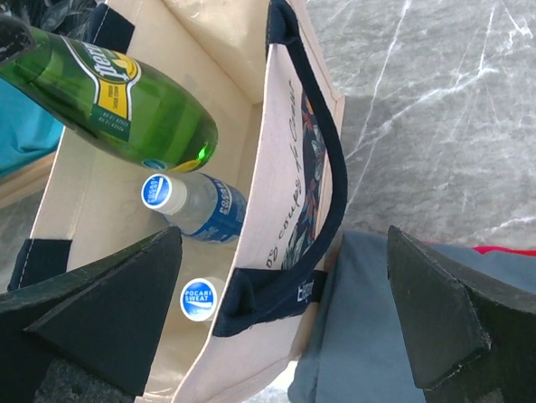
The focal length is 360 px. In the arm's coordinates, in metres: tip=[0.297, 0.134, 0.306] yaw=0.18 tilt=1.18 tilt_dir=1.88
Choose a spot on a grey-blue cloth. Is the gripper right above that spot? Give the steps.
Grey-blue cloth: at (354, 366)
Where the gripper would land: (361, 272)
Offset right in the picture ≈ -0.011 m
Offset up in the picture ≈ -0.092 m
Picture right, in the arm's axes = (cos(yaw), sin(yaw)) = (cos(0.18), sin(0.18)) = (0.984, 0.179)
Picture up, in the arm's axes = (-sin(yaw), cos(yaw)) = (-0.179, 0.984)
Move = offset right × picture right + offset up × picture up = -0.011 × (0.984, 0.179) + (-0.092) × (-0.179, 0.984) = (0.006, -0.092) m
Goal = tip + move = (0.297, 0.134) + (0.006, -0.092) = (0.303, 0.042) m
Distance to move = √(0.006² + (-0.092)²) = 0.092 m
Lined up (within 0.02 m)? 0.092 ≥ 0.02, so no
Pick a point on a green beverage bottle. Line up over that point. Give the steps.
Green beverage bottle: at (134, 112)
Where the gripper would land: (361, 272)
Offset right in the picture ≈ -0.090 m
Offset up in the picture ≈ 0.074 m
Picture right, in the arm's axes = (cos(yaw), sin(yaw)) = (cos(0.18), sin(0.18)) = (0.984, 0.179)
Picture up, in the arm's axes = (-sin(yaw), cos(yaw)) = (-0.179, 0.984)
Move = offset right × picture right + offset up × picture up = -0.090 × (0.984, 0.179) + 0.074 × (-0.179, 0.984) = (-0.102, 0.057) m
Goal = tip + move = (0.297, 0.134) + (-0.102, 0.057) = (0.195, 0.191) m
Distance to move = √((-0.102)² + 0.057²) = 0.117 m
Lined up already (within 0.02 m)? 0.117 ≥ 0.02, so no
